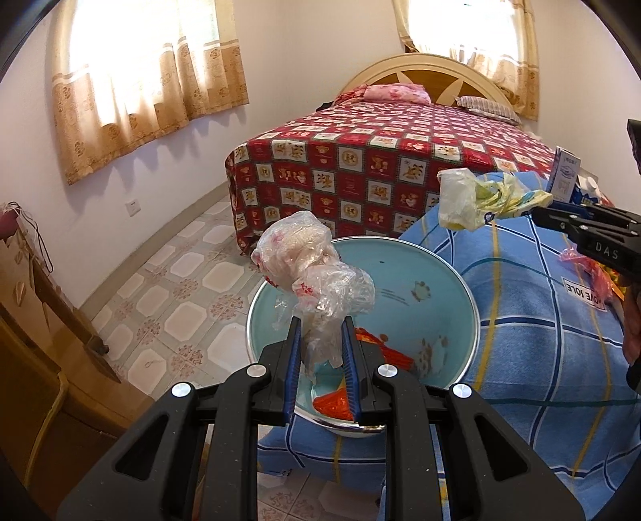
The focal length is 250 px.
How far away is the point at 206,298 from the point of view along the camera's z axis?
106.4 centimetres

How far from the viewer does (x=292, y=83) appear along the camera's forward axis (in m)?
2.27

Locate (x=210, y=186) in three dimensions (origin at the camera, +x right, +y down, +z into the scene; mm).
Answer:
(-864, -603, 1745)

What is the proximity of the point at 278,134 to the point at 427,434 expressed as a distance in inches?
39.00

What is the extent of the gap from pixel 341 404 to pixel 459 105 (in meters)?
2.36

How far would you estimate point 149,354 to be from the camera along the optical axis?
828mm

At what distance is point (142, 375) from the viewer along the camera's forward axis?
2.449 feet

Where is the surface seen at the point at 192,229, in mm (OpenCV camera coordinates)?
(-897, -242, 1555)

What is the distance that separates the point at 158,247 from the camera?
140.7cm

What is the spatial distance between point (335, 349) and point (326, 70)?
2939mm

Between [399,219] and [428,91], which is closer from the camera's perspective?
[399,219]

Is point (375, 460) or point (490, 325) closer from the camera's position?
point (490, 325)

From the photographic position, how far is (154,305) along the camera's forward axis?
103.7 centimetres

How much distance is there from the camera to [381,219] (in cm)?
82.9

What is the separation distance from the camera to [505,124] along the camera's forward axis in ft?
4.46

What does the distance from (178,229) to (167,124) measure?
0.75 m

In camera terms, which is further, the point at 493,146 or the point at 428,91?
the point at 428,91

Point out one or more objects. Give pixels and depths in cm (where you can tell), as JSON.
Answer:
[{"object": "red quilted bed", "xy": [400, 160], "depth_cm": 66.3}, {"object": "wooden cabinet", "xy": [40, 340]}, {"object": "light-blue basin", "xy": [440, 280], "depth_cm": 25.6}]
